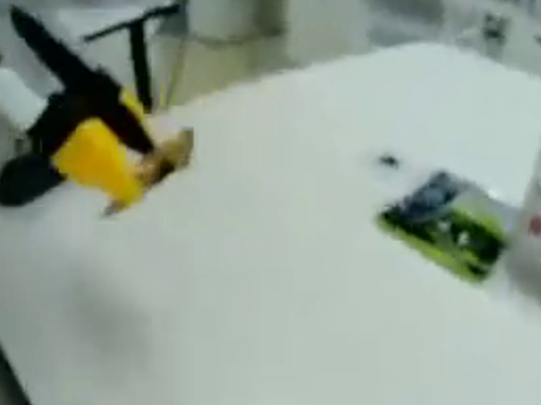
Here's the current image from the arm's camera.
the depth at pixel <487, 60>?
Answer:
100 cm.
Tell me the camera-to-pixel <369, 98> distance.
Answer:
67 cm.
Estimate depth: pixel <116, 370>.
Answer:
26 cm.
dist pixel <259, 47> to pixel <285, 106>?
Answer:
309 cm.
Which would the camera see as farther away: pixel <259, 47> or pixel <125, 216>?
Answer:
Pixel <259, 47>.
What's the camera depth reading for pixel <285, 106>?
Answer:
62 cm.
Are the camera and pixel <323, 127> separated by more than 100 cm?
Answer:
No.
